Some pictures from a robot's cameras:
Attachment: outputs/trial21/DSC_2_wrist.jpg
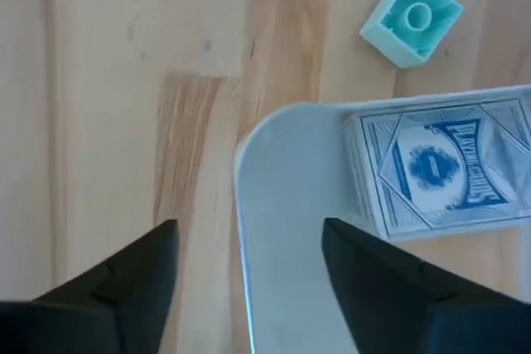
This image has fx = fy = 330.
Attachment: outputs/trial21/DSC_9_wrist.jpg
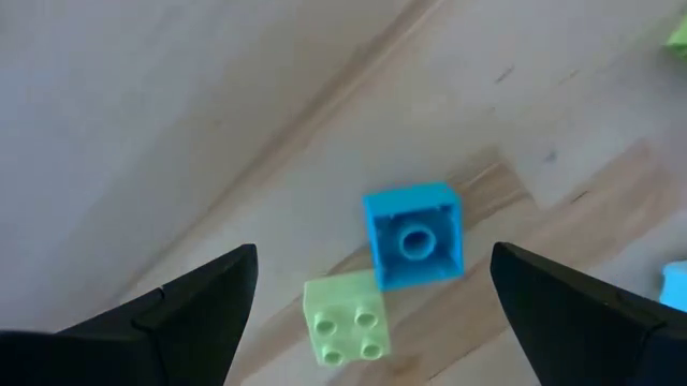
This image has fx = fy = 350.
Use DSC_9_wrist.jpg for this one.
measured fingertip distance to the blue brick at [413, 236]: 24 millimetres.
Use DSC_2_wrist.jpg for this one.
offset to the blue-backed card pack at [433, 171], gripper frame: Right by 92 millimetres; up by 2 millimetres; forward by 53 millimetres.
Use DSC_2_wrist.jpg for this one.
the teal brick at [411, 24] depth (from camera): 161 millimetres.
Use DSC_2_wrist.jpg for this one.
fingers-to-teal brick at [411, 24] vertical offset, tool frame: Up by 70 millimetres.
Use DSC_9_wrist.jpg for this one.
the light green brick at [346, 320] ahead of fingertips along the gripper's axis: 16 millimetres.
